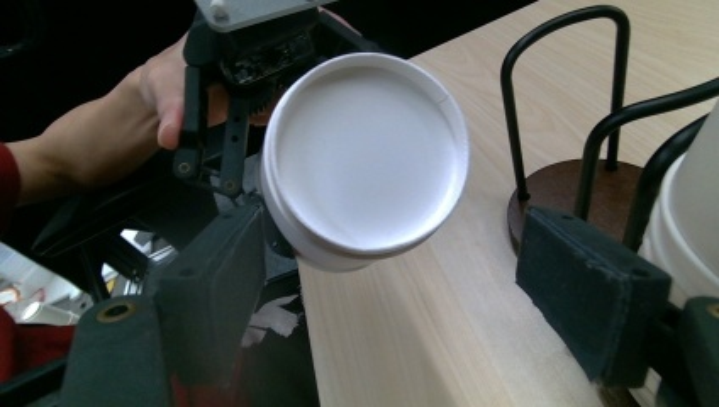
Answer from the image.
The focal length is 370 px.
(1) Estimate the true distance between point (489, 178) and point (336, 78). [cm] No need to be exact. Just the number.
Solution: 23
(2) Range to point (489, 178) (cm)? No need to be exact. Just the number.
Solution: 31
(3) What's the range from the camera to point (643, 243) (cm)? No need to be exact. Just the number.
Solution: 14
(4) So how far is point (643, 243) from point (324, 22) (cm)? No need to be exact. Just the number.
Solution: 18
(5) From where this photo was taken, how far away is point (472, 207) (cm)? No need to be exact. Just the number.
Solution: 30
